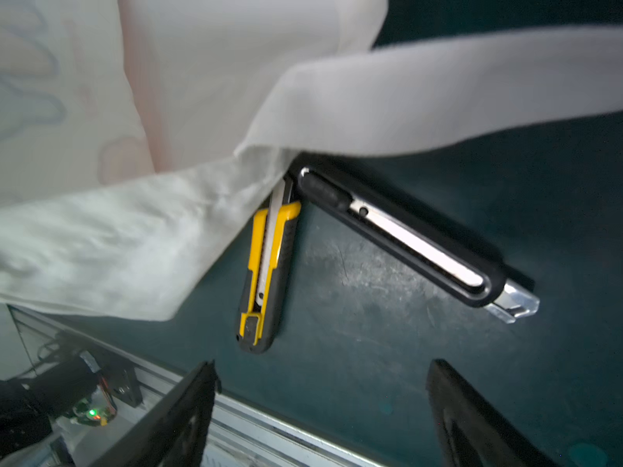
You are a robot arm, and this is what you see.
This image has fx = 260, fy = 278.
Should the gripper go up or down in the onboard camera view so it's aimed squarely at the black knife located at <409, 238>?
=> up
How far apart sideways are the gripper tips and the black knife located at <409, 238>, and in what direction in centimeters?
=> right by 5.0 cm
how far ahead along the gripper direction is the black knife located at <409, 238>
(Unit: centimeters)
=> 7.1 cm
